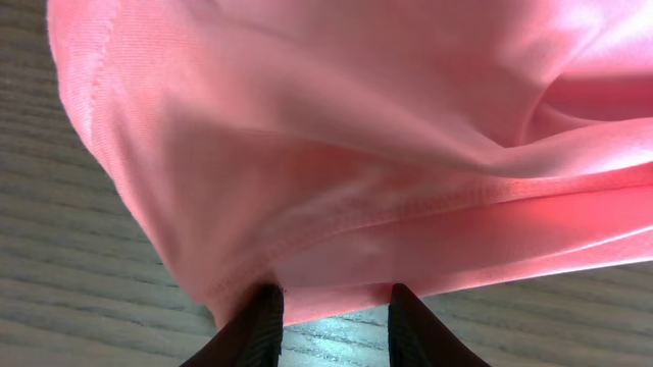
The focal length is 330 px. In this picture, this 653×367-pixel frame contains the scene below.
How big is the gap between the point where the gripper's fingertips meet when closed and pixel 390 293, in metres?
0.020

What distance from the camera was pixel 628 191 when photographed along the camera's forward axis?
0.313 feet

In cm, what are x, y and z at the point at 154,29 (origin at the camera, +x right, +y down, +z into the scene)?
(-3.9, -3.5, 7.4)

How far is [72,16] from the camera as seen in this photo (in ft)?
0.242

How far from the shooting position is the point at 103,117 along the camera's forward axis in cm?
8.0

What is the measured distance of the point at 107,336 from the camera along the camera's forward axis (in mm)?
102

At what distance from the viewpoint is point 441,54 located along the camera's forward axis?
85 millimetres

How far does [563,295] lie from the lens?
10.6 centimetres

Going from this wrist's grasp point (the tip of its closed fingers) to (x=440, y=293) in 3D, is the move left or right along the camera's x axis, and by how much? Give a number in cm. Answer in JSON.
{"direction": "right", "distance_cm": 3.5}

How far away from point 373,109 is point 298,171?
2.6 centimetres

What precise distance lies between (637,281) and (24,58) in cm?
19.0

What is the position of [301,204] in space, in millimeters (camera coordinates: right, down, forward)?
(-8, 6, 91)

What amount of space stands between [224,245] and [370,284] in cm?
4.4

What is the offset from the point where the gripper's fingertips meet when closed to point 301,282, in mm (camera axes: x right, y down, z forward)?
(-7, -5, 0)

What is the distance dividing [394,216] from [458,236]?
2.0 cm

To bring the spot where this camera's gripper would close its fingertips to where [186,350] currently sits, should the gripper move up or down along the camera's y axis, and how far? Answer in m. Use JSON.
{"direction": "down", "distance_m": 0.019}

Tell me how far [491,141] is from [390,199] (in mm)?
31

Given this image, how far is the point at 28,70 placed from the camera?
0.276 feet

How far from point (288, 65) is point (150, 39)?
0.104 ft

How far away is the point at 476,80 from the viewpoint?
0.282 ft

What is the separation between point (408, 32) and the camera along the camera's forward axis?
83mm

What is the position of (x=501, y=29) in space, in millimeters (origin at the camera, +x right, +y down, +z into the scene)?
(43, -39, 82)
